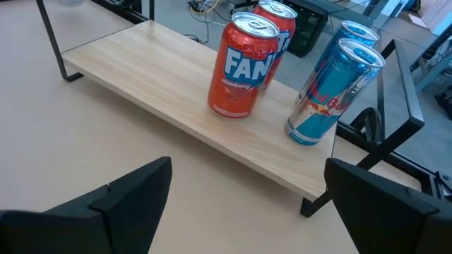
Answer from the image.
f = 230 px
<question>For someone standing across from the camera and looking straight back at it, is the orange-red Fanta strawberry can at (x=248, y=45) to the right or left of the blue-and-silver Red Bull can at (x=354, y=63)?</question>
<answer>Right</answer>
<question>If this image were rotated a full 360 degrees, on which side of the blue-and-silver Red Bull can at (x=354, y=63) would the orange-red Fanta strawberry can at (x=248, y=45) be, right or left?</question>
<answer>Left</answer>
